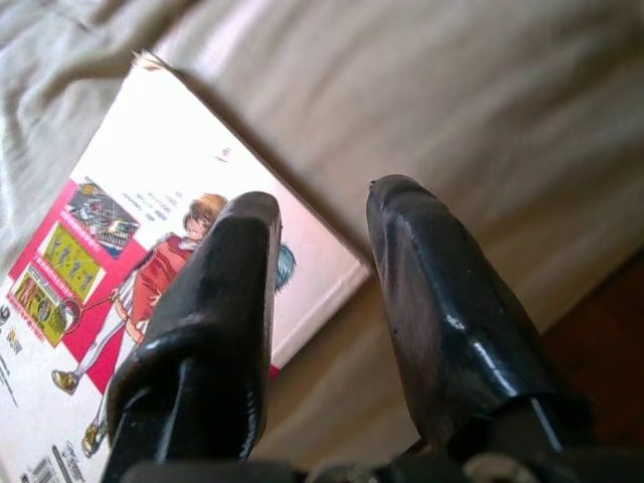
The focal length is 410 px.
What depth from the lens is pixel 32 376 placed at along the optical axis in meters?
0.206

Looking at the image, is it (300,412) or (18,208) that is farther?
(18,208)

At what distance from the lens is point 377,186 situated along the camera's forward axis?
126 millimetres

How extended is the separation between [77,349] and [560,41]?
24.1 centimetres

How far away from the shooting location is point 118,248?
19.1 centimetres

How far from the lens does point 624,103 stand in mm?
132

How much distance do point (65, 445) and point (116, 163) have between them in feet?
0.451

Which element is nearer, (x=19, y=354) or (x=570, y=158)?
(x=570, y=158)

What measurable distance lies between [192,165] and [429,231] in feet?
0.445

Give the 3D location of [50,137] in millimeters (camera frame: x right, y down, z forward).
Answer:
(-159, -59, 237)

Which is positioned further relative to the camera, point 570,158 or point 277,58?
point 277,58

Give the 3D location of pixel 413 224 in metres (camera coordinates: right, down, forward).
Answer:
(0.018, -0.002, 0.074)

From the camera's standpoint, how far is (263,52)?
0.172 metres

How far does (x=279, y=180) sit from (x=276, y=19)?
71 mm

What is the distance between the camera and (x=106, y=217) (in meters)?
0.198

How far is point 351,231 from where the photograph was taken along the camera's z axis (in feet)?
0.504

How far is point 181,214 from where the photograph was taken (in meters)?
0.177
